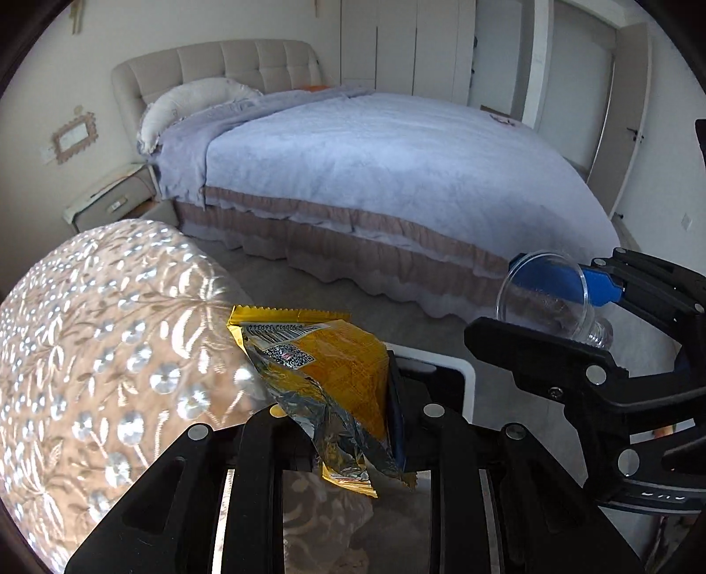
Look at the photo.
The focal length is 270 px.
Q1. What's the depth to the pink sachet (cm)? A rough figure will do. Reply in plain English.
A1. There isn't a pink sachet in this view.

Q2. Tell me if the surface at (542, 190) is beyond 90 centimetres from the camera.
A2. no

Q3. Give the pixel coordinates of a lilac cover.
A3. (396, 176)

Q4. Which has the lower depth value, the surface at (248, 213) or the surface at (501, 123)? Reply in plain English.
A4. The surface at (248, 213).

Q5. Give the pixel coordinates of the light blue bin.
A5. I'd need a view that shows the light blue bin, and this one doesn't.

